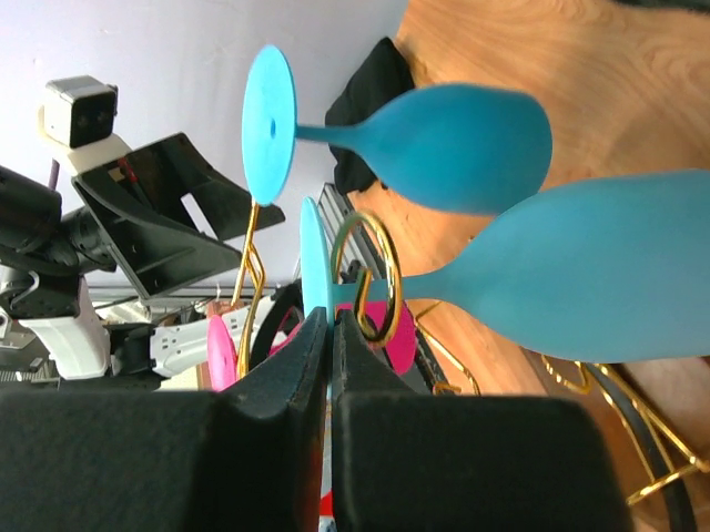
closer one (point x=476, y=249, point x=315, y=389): Point x=315, y=389
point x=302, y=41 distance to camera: 0.672 m
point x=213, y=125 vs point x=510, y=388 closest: Point x=510, y=388
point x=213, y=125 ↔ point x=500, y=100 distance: 0.594 m
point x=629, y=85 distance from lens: 0.333 m
